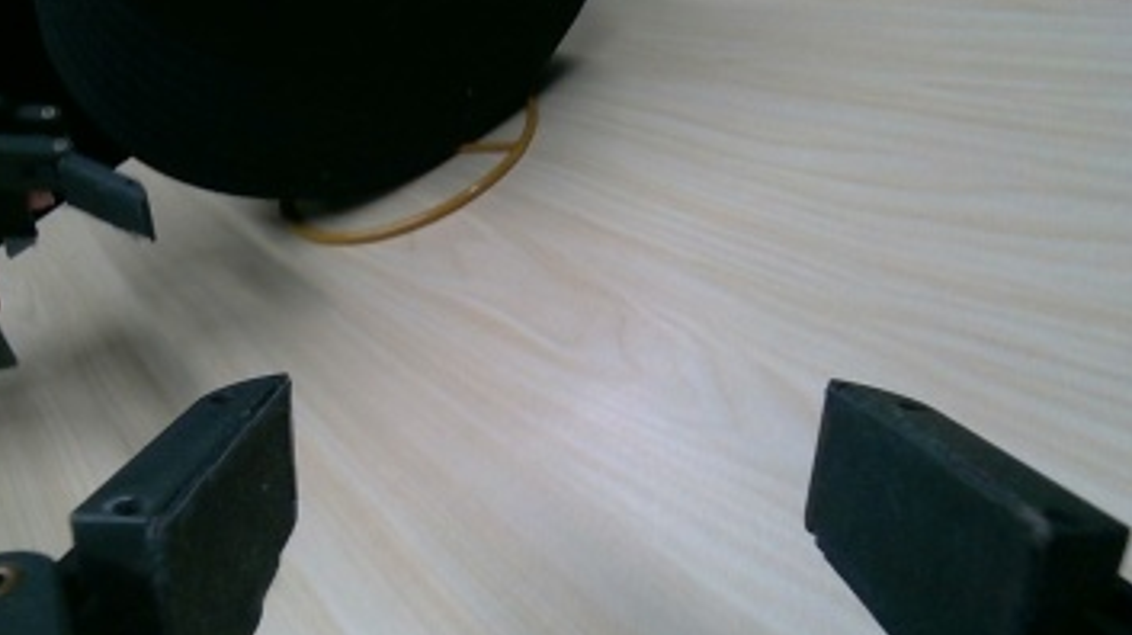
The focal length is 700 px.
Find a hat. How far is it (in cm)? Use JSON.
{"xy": [283, 88], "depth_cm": 31.8}
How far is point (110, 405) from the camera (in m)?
0.345
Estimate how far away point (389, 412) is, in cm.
27.6
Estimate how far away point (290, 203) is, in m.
0.414
